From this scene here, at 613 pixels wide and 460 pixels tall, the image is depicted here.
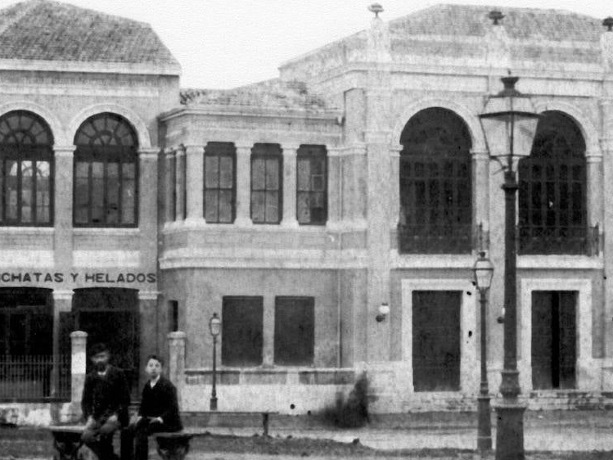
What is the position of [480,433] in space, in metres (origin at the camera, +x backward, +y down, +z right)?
(-22.62, 3.31, 2.82)

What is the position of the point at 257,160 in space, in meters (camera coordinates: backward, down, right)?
(-33.65, -1.68, -1.18)

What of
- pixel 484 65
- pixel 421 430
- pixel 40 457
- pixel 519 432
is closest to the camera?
pixel 519 432

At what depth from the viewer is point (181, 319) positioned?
32.9m

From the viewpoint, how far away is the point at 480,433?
22.6 metres

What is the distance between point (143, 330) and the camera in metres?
33.8

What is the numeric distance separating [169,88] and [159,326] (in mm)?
5773

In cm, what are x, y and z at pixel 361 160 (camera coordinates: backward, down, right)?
(-3334, -167, 131)

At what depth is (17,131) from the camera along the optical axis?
109ft

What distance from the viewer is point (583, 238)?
115 ft

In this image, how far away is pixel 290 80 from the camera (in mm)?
36373

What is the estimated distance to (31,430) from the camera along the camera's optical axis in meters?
27.8

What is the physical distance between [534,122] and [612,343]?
69.1ft

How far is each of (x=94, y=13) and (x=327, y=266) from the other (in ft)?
29.7

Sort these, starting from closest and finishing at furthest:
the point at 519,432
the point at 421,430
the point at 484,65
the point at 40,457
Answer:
the point at 519,432 < the point at 40,457 < the point at 421,430 < the point at 484,65

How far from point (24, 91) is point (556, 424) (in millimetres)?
14509

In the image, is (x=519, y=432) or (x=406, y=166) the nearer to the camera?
(x=519, y=432)

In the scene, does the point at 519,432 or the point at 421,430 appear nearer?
the point at 519,432

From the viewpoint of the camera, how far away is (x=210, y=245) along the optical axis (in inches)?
1300

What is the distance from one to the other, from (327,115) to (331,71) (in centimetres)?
149

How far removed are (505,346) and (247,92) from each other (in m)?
20.3

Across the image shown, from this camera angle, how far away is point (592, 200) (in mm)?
34946

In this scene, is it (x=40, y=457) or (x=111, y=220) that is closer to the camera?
(x=40, y=457)
